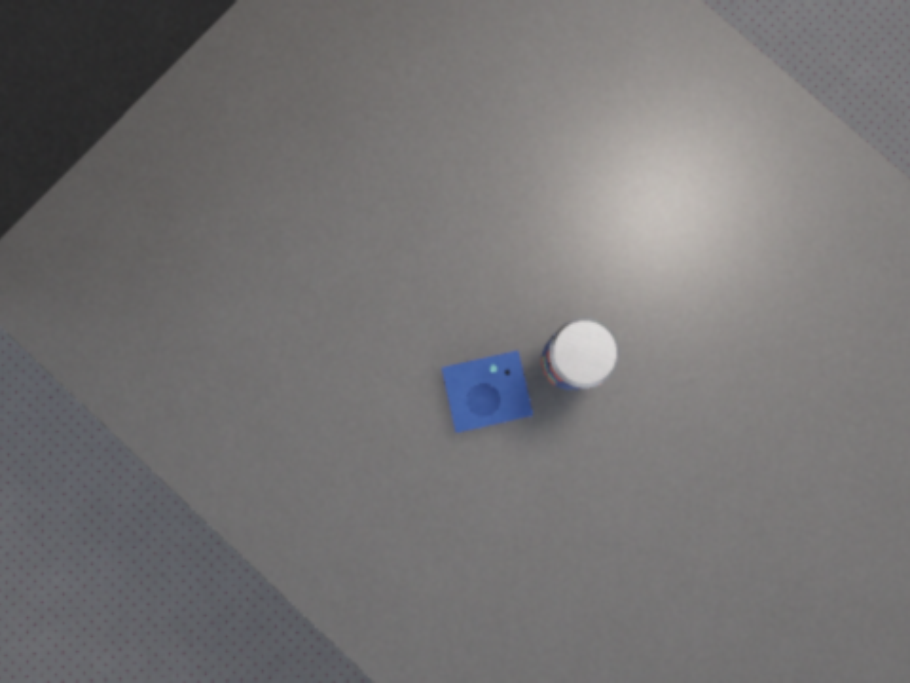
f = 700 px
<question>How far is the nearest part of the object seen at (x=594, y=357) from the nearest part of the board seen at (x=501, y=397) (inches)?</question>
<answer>0.9</answer>
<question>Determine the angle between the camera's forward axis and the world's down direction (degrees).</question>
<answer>6</answer>
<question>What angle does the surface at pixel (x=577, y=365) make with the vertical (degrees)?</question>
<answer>90</answer>
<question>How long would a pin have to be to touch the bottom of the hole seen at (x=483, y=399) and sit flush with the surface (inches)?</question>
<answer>0.5</answer>
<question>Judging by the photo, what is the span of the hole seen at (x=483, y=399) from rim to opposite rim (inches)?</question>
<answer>1.4</answer>
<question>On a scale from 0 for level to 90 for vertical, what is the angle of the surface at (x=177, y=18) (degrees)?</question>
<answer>90</answer>
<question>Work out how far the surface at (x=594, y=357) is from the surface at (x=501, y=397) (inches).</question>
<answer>5.6</answer>
